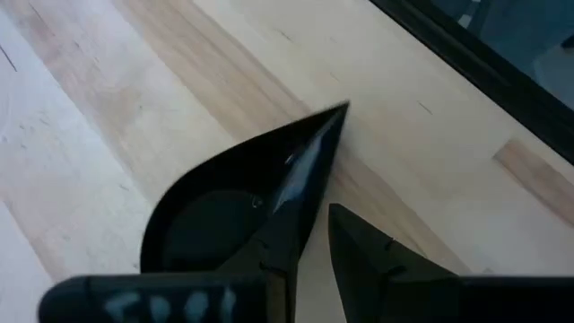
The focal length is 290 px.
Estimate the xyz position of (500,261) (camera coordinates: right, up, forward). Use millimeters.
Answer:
(82, -38, 111)

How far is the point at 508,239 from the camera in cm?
11.3

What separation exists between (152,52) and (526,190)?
0.176 metres

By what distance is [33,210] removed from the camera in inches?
4.71

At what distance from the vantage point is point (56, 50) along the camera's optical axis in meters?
0.140

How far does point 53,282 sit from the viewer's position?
112mm

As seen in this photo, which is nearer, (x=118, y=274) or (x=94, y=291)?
(x=94, y=291)

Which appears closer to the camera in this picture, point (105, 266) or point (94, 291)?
point (94, 291)

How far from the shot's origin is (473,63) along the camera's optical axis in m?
0.131

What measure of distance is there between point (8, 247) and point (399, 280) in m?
0.148

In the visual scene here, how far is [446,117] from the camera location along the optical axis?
0.415 ft

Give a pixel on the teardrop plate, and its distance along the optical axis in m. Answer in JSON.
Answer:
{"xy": [242, 202], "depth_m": 0.112}

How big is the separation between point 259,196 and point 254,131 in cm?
3.0

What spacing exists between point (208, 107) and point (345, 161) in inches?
2.56

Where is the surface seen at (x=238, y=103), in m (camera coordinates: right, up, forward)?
(-0.023, 0.027, 0.130)

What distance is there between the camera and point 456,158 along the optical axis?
122 millimetres

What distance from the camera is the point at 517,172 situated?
119 millimetres
